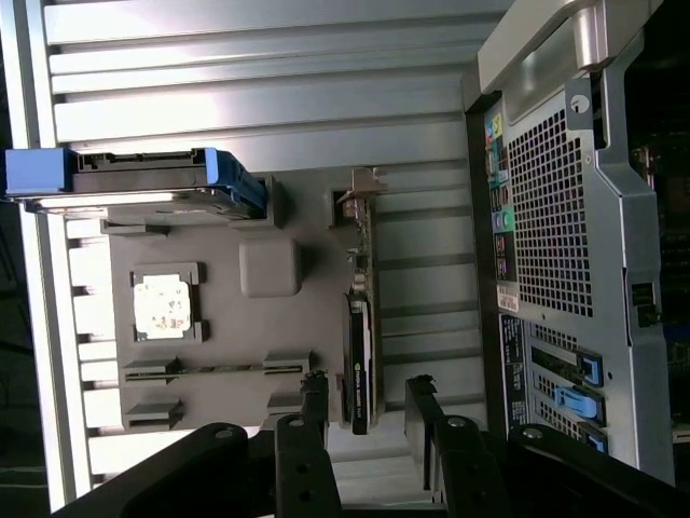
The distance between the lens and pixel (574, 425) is 241 mm.
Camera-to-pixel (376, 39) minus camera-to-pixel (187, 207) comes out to 124 mm.
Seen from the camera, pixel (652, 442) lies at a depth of 189 mm.
